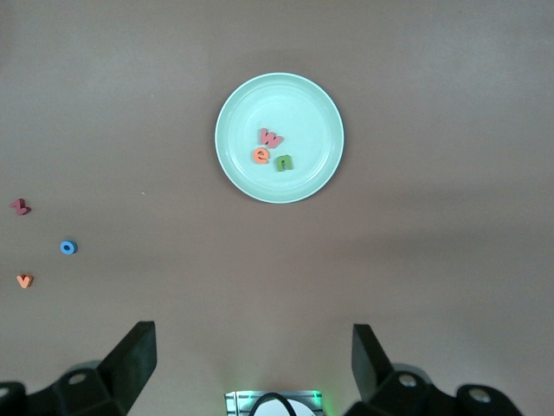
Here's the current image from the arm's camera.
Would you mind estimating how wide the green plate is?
~20.0 cm
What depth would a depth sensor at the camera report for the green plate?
~51.7 cm
